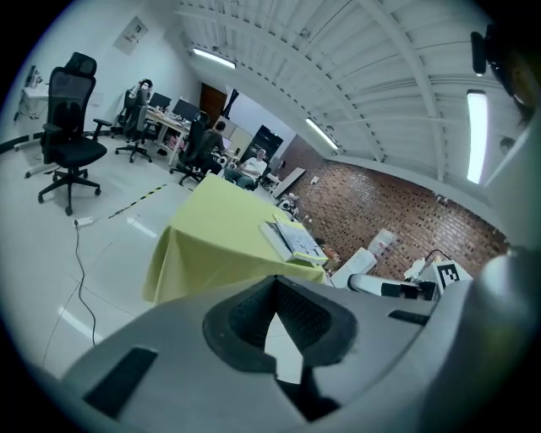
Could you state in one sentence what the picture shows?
The picture shows an office or laboratory space seen from behind a gripper, with a cloth-covered table ahead and desks and black office chairs beyond it.
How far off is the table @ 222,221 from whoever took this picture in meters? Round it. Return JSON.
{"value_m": 0.4}
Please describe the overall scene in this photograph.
The photograph presents a wide, distorted view of an indoor workspace with a glossy pale floor, a white ceiling and a brick wall. A gripper occupies the foreground, in front of a table draped with a yellow-green cloth. Office chairs, desks with monitors and seated people are visible farther back.
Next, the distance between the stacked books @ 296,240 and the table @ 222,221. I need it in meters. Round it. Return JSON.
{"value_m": 0.3}
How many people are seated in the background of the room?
Two people.
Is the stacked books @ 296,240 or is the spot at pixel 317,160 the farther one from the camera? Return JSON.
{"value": "spot at pixel 317,160"}
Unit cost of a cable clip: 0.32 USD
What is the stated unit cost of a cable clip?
The stated unit cost is 0.32 USD.
